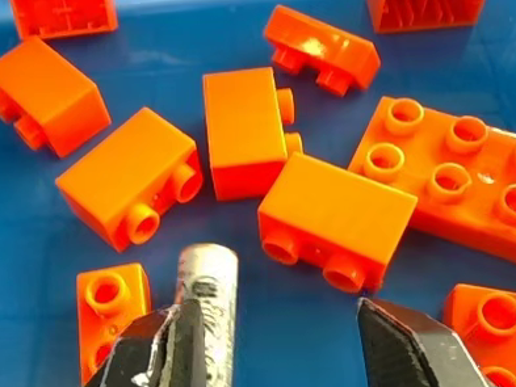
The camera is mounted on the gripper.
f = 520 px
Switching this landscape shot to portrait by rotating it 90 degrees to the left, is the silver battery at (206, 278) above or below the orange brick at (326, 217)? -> below
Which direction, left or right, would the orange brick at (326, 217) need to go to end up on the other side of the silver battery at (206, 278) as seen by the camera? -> left
